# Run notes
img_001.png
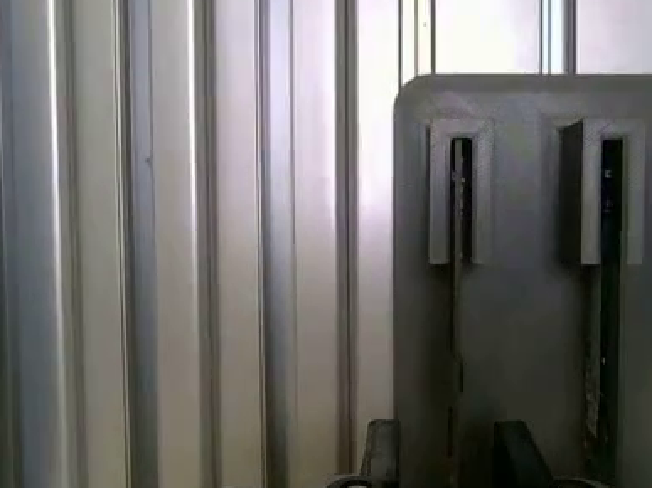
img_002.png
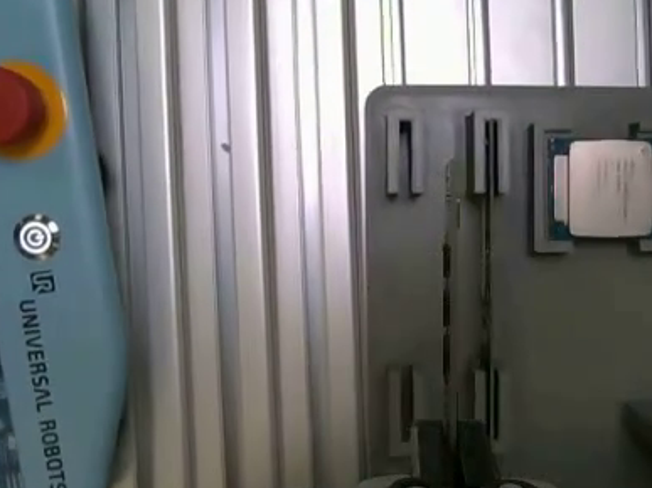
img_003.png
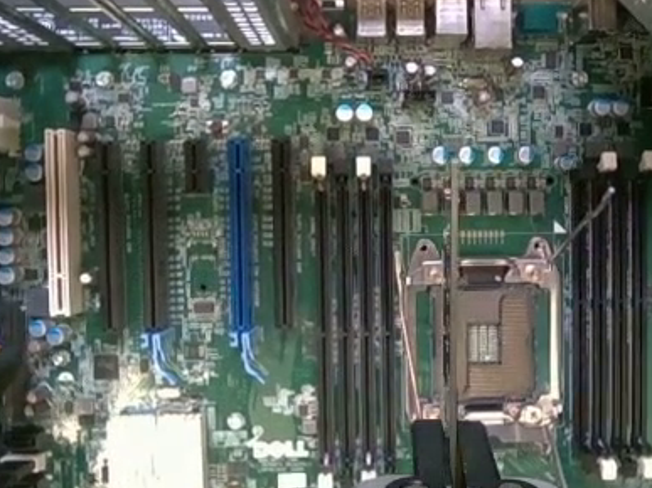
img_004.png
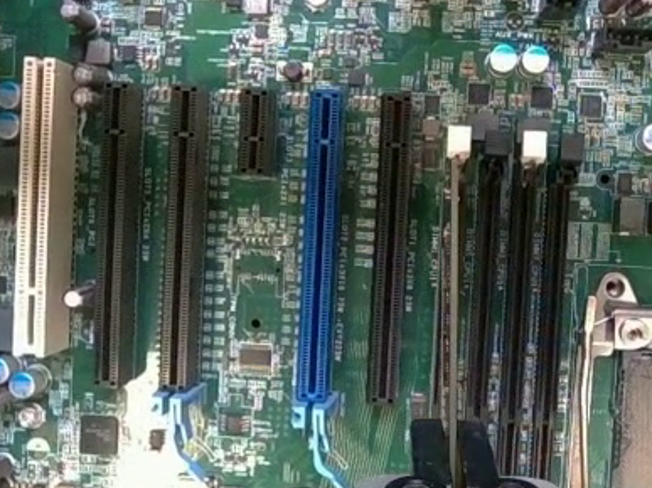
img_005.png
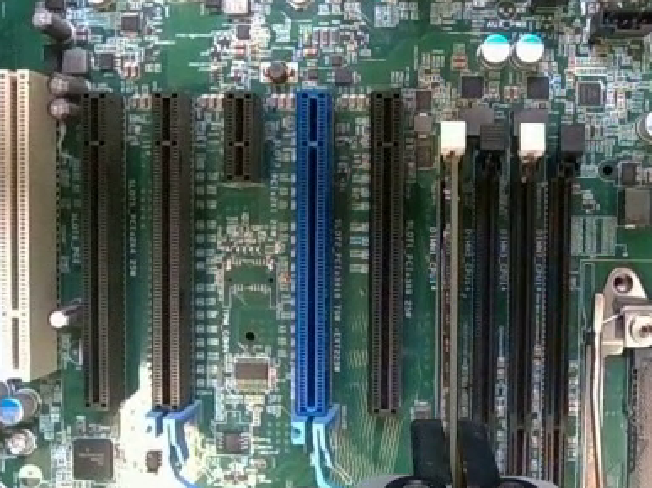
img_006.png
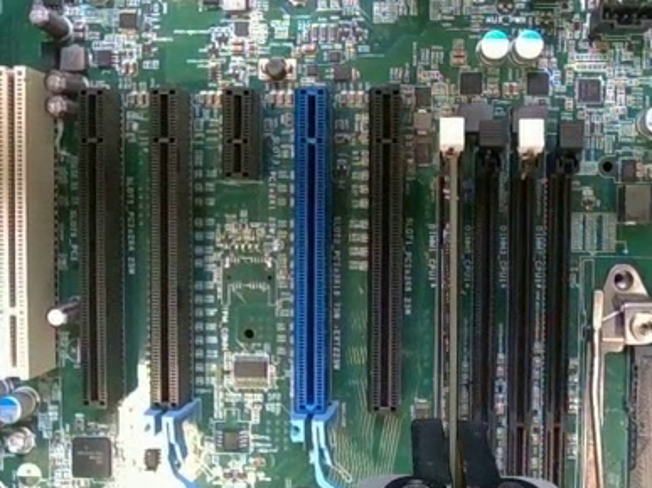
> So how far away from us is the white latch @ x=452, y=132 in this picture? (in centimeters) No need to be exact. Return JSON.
{"answer_cm": 17}
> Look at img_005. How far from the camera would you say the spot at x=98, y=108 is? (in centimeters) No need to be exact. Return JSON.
{"answer_cm": 19}
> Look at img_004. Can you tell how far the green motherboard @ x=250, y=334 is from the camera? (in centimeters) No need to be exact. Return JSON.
{"answer_cm": 21}
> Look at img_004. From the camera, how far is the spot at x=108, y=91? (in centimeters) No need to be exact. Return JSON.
{"answer_cm": 20}
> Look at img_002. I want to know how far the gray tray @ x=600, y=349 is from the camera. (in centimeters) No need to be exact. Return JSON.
{"answer_cm": 30}
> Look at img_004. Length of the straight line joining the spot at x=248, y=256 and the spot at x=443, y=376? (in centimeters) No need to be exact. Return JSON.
{"answer_cm": 7}
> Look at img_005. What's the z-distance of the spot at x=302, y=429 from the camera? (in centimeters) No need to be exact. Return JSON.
{"answer_cm": 18}
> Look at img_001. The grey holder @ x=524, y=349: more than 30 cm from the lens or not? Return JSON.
{"answer": false}
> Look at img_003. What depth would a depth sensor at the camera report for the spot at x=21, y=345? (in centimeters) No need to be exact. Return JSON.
{"answer_cm": 32}
